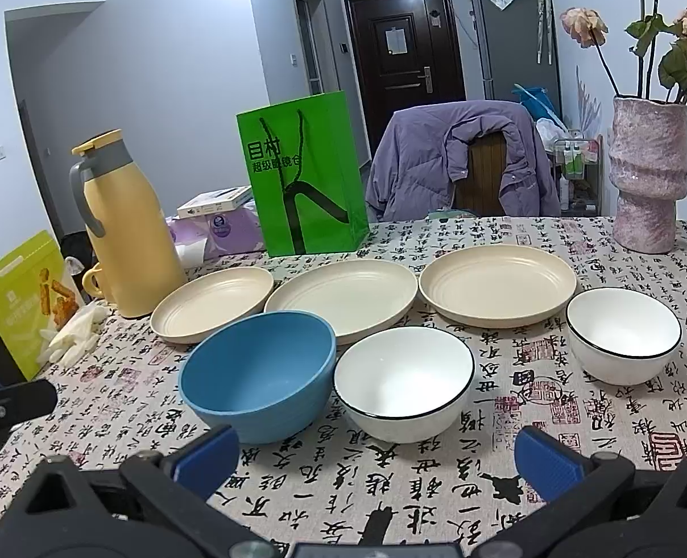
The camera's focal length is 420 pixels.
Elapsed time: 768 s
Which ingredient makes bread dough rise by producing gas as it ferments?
Yeast

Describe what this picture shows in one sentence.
Bowls and plates are set out on a table covered with a calligraphy-print cloth, along with a yellow jug, a green paper bag and a vase of flowers, with dark gripper parts at the bottom edge.

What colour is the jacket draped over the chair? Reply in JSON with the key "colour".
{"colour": "purple"}

Distance of the blue bowl at (261,373) from the lens? (in metres)
approximately 0.431 meters

please estimate depth for the point at (625,334)
(in metres)
approximately 0.357 meters

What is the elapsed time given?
768 s

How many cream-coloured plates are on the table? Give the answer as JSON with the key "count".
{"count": 3}

